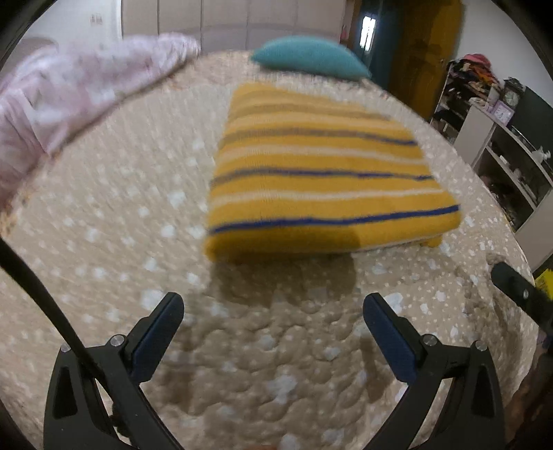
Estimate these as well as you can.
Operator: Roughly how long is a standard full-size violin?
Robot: A full-size violin is about 60 cm long.
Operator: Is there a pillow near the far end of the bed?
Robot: Yes, there's a pillow lying near the far end of the bed.
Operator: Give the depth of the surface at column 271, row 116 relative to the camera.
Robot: Approximately 16.6 centimeters.
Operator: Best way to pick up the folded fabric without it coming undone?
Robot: Pinch all layers at the folded edge, lift slowly.
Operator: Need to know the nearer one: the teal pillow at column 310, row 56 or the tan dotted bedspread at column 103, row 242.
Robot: The tan dotted bedspread is closest.
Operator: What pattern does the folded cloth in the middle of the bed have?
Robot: It has dark blue stripes running across it.
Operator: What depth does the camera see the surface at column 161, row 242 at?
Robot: That's 15.5 centimeters.
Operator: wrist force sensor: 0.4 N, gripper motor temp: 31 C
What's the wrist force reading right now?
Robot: 0.4 N
